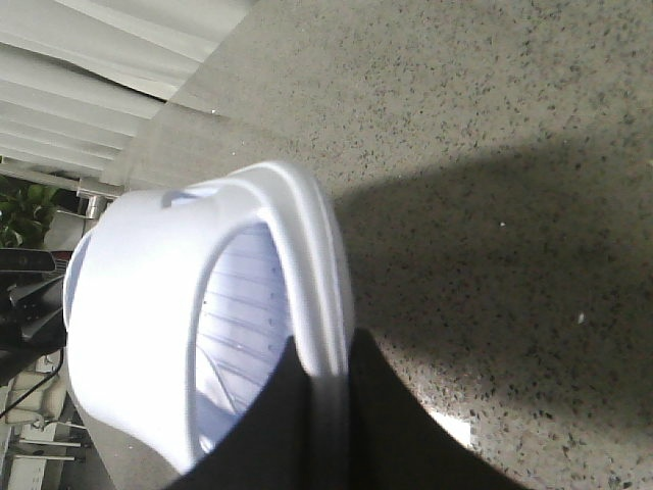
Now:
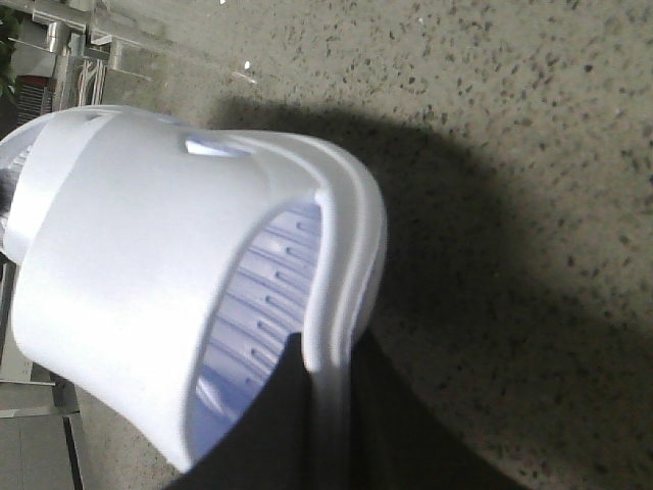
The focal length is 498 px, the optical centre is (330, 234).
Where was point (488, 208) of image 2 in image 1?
[393, 180]
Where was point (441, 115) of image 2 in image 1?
[369, 151]
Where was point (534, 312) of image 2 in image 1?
[416, 212]
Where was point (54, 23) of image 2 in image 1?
[94, 197]
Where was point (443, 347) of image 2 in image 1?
[384, 251]
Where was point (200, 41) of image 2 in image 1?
[228, 169]
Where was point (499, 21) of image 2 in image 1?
[387, 105]
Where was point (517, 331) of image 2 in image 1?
[411, 223]
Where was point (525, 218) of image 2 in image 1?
[408, 177]
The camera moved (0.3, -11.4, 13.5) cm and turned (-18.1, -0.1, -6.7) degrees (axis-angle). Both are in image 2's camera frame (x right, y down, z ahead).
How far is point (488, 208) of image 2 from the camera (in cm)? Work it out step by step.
In image 1: (393, 180)
Lens distortion: small
With the camera's turn undone = (393, 180) rotated by (18.1, 0.1, 6.7) degrees = (416, 19)
Shift in y = 19 - 208 = -189 px
Pixels from centre = 19 - 234 = -215 px
Depth = (focal length * move down - pixels from centre * move ahead) / shift = (498 * (-11.4) - (-215) * 13.5) / (-189) = (-5677.2 - (-2902.5)) / (-189) = -2774.7 / (-189) = 14.7 cm
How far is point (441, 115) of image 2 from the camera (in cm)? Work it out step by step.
In image 1: (369, 151)
Lens distortion: small
With the camera's turn undone = (369, 151) rotated by (18.1, 0.1, 6.7) degrees = (395, -19)
Shift in y = -19 - 115 = -134 px
Pixels from centre = -19 - 234 = -253 px
Depth = (focal length * move down - pixels from centre * move ahead) / shift = (498 * (-11.4) - (-253) * 13.5) / (-134) = (-5677.2 - (-3415.5)) / (-134) = -2261.7 / (-134) = 16.9 cm
